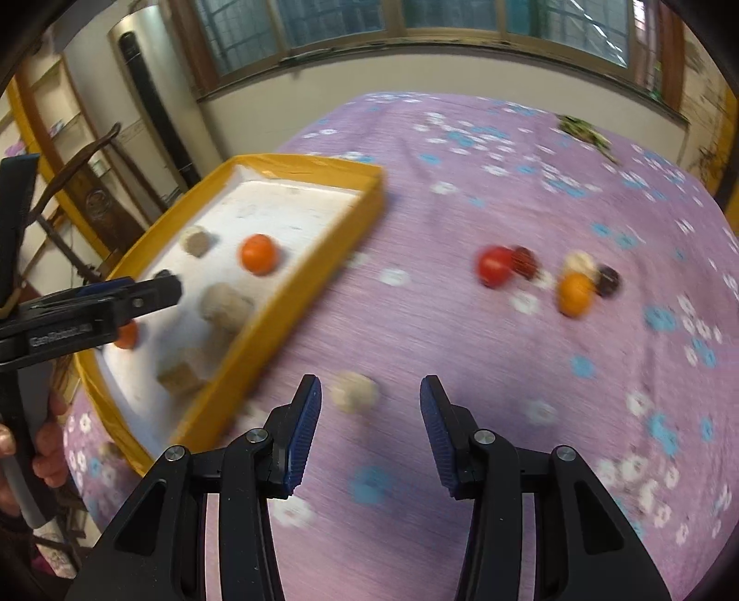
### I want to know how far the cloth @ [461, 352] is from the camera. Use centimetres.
Roughly 17.2 cm from the viewpoint.

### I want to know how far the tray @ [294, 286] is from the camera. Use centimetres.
It's roughly 18.2 cm from the lens.

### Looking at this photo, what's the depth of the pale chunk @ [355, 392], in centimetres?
About 15.3 cm from the camera.

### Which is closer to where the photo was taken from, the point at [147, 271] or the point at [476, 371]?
That's the point at [476, 371].

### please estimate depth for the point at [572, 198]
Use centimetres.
Maybe 23.7 cm.

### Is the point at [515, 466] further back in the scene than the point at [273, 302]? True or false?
false

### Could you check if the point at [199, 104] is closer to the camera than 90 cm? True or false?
false

